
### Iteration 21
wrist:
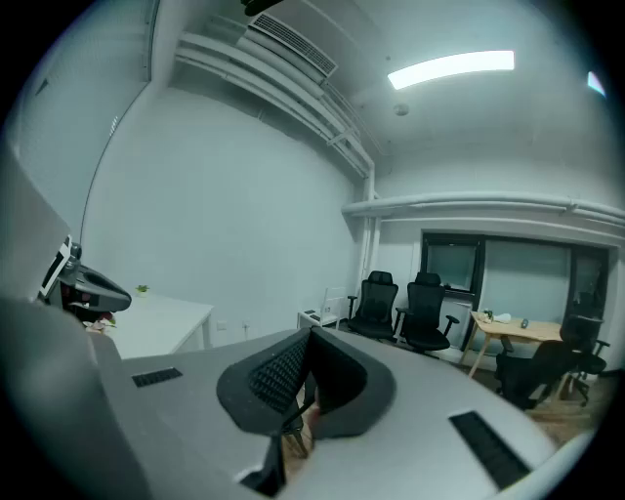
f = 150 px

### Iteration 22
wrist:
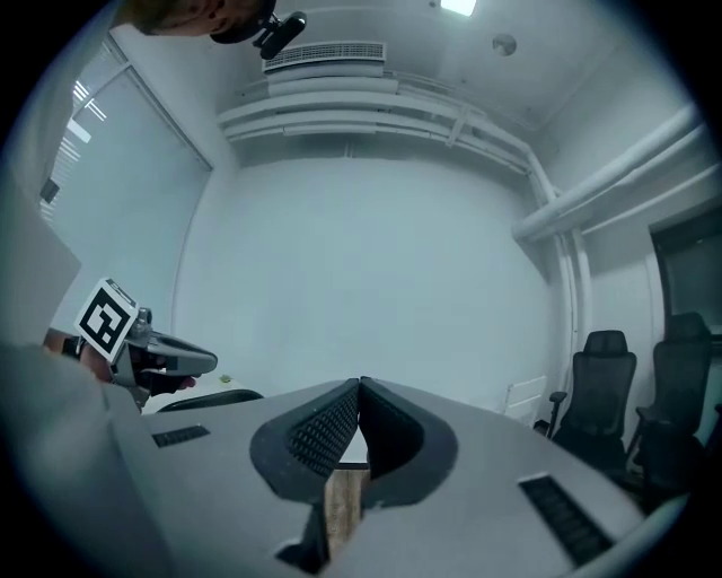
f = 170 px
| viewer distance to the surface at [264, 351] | 1.1 m. |
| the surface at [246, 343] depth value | 1.1 m. |
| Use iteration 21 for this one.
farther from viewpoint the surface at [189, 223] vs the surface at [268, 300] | The surface at [268, 300]. |
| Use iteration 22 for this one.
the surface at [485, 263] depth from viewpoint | 1.2 m. |
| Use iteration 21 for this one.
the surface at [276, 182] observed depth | 1.6 m. |
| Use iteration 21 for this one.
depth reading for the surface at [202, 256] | 1.1 m. |
